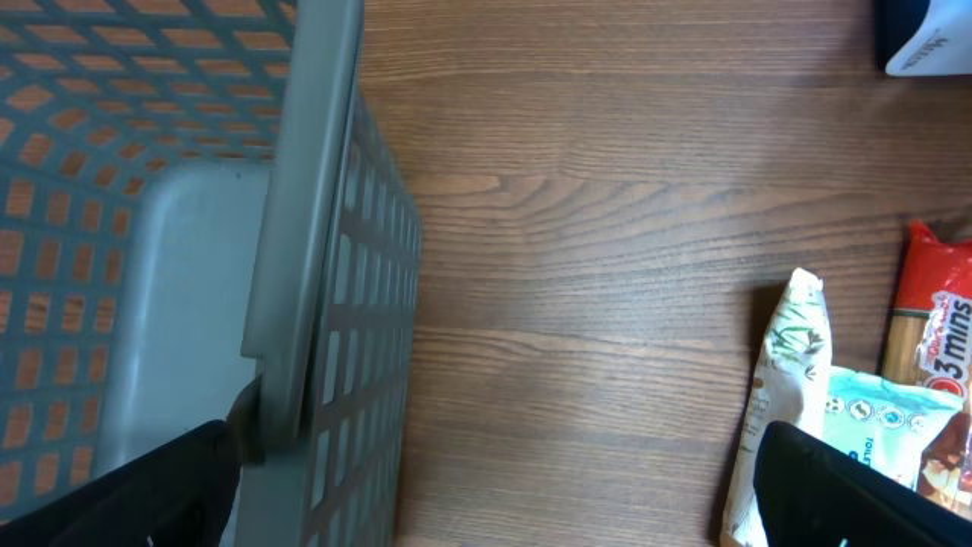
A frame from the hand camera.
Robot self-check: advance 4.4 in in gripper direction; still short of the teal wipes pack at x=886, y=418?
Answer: yes
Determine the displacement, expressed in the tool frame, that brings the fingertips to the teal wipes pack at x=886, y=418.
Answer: right by 10.1 in, down by 5.8 in and forward by 6.7 in
